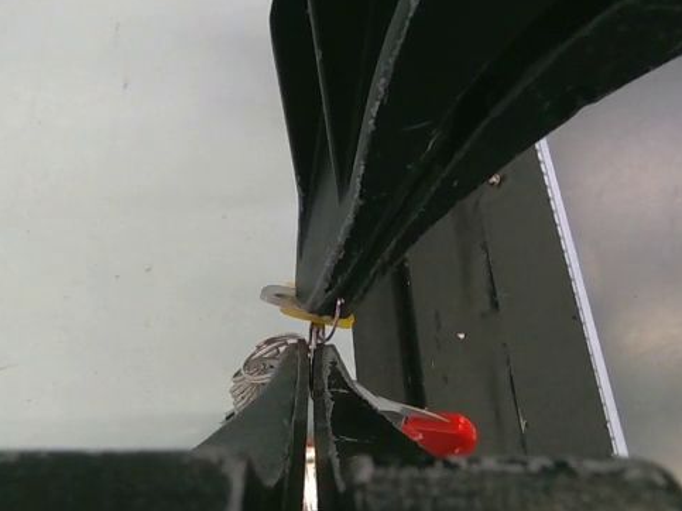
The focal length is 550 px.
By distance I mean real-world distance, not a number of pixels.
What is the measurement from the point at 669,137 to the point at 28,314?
0.517 meters

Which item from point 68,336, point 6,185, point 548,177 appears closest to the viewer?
point 68,336

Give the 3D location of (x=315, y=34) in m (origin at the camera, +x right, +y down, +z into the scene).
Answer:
(-0.006, -0.046, 0.119)

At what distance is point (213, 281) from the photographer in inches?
14.79

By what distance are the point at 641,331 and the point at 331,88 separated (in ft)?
1.179

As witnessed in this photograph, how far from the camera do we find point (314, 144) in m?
0.145

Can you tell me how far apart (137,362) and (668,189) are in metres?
0.425

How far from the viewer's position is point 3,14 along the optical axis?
460 millimetres

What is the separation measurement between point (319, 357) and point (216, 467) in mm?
99

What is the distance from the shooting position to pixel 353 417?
0.094 m

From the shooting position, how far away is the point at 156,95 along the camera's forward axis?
441 mm

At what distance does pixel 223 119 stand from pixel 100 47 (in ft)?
0.412

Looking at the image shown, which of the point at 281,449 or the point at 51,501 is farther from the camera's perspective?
the point at 281,449

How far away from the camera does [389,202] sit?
114 millimetres

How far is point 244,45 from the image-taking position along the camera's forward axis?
0.475 m

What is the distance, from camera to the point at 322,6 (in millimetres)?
117

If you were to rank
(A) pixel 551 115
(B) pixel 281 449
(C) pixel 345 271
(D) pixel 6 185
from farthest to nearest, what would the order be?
(D) pixel 6 185
(C) pixel 345 271
(A) pixel 551 115
(B) pixel 281 449

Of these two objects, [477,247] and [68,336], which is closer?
[68,336]

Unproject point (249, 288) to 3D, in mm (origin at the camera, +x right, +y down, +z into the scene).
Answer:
(-63, 23, 377)

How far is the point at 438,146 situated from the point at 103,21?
0.460 meters

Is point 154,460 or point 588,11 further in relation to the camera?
point 588,11

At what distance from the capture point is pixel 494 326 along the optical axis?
1.252 feet

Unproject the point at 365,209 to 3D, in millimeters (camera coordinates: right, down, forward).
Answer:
(5, -9, 115)
